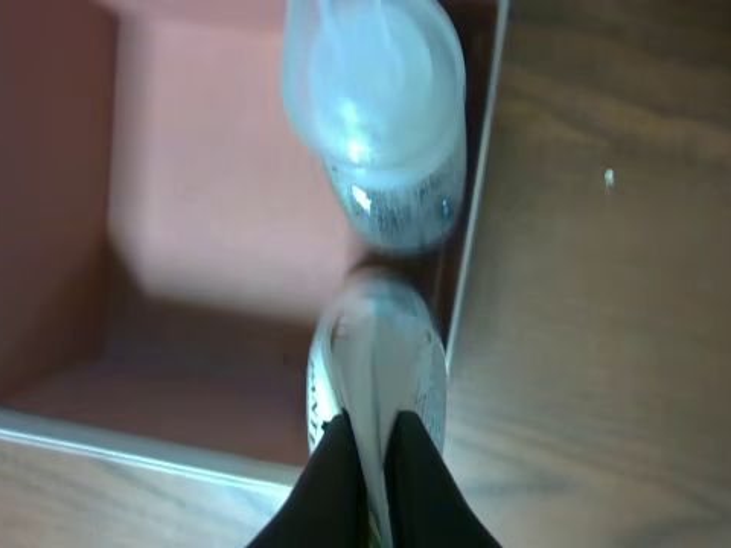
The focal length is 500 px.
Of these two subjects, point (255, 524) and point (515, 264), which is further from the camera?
point (255, 524)

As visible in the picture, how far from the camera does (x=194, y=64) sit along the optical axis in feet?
0.847

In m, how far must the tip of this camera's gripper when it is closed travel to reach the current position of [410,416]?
0.011

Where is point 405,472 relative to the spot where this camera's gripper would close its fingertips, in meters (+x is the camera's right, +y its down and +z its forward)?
(0.004, -0.005, -0.022)

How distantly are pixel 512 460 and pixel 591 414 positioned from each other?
5.0cm

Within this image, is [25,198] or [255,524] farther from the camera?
[255,524]

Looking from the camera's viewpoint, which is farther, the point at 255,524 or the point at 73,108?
the point at 255,524

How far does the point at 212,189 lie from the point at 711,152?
255 millimetres

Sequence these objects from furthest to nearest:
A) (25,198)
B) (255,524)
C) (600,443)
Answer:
(255,524), (600,443), (25,198)

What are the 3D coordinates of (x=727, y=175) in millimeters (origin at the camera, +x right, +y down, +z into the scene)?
(179, -49, 238)

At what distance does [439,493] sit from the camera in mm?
66

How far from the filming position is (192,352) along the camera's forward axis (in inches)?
11.10

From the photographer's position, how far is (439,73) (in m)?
0.093

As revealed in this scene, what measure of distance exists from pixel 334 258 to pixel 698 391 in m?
0.205

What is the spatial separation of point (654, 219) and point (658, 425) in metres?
0.110

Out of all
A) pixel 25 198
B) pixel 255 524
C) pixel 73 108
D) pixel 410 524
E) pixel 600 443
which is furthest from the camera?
pixel 255 524

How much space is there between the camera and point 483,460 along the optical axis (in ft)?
0.900

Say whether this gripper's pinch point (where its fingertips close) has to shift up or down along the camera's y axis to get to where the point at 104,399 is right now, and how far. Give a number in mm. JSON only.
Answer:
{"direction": "down", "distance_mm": 25}

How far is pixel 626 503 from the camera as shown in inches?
10.57

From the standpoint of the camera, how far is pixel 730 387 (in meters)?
0.253

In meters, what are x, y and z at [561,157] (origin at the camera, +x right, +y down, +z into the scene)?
(0.099, -0.059, 0.246)

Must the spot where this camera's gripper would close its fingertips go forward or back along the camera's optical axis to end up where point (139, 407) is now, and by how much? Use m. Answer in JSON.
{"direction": "forward", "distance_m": 0.141}

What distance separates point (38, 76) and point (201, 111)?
0.239 ft

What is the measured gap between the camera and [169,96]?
26.2 centimetres

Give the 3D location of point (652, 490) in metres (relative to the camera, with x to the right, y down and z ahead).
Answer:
(0.158, 0.119, 0.266)

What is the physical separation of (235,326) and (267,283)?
31 millimetres

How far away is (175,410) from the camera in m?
0.238
